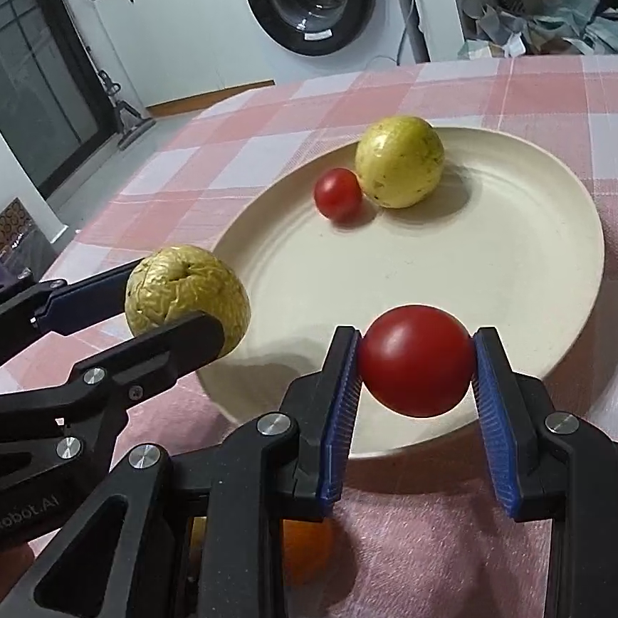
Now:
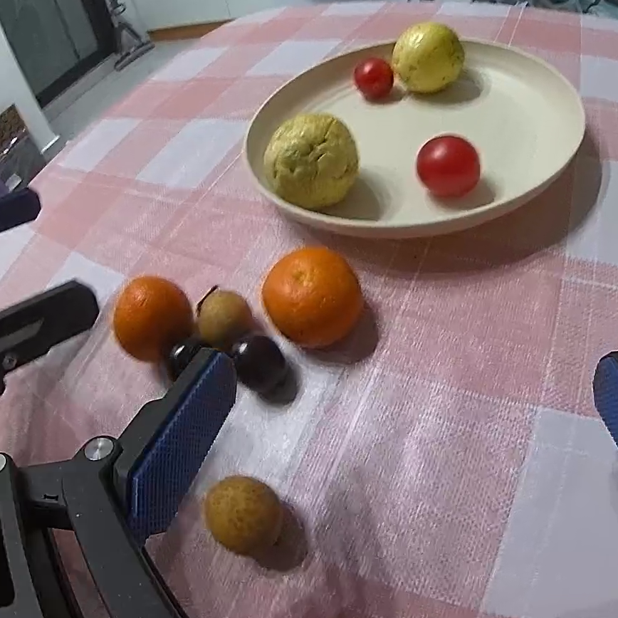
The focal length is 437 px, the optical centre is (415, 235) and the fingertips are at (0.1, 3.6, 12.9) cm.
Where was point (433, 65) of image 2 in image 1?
[403, 177]
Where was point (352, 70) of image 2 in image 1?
[312, 186]
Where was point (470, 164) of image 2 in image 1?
[450, 344]
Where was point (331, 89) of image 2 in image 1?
[293, 212]
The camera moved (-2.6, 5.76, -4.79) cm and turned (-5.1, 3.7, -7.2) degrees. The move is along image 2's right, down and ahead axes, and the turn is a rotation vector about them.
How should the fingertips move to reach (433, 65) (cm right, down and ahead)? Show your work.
Match in image 1: (403, 177)
Lens distortion: too large to triangulate
Depth ≈ 26.0 cm
Right of the camera ≈ 1.1 cm
Down from the camera ≈ -10.7 cm
Offset = (right, down, depth) − fingertips = (1.1, -10.7, 26.0) − (0.1, 3.6, 12.9) = (1.0, -14.3, 13.1) cm
If I closed now, would that point be between the fingertips? no
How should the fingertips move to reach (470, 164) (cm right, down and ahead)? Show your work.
Match in image 1: (450, 344)
Lens distortion: small
Corrected for the turn = (450, 344) rotated by (5.1, -3.7, 7.2) degrees = (410, 305)
Shift in y = 305 − 164 = 141 px
Pixels from centre = 305 − 235 = 70 px
Depth = (focal length × move down − pixels from centre × move ahead) ÷ shift = (437 × 5.76 − 70 × (-4.79)) ÷ 141 = (2517.12 − (-335.3)) ÷ 141 = 2852.42 ÷ 141 = 20.2 cm
Right of the camera = (x − centre x) × depth ÷ focal length = (470 − 415) × 20.2 ÷ 437 = 2.5 cm
Down from the camera = (y − centre y) × depth ÷ focal length = (164 − 235) × 20.2 ÷ 437 = -3.3 cm
Offset = (right, down, depth) − fingertips = (2.5, -3.3, 20.2) − (0.1, 3.6, 12.9) = (2.4, -6.9, 7.3) cm
If I closed now, would that point be between the fingertips? no
